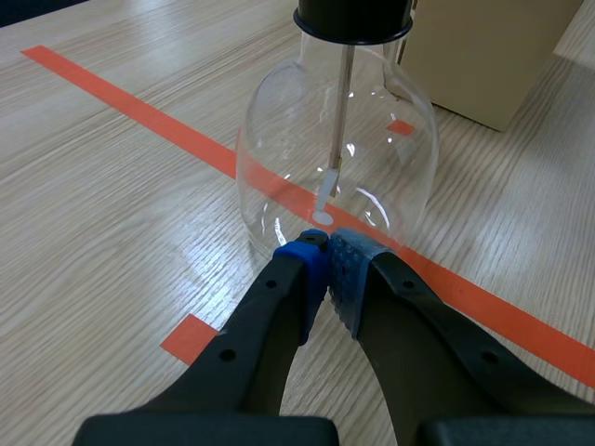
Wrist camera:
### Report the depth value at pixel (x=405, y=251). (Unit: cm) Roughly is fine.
I'd estimate 21cm.

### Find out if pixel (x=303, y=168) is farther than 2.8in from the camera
Yes

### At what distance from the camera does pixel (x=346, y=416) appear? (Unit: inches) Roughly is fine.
That's 6in.

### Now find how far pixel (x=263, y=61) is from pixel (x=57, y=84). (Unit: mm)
Roughly 175mm.

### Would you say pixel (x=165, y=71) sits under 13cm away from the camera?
No

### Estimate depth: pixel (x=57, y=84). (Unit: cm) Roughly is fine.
Estimated at 30cm.

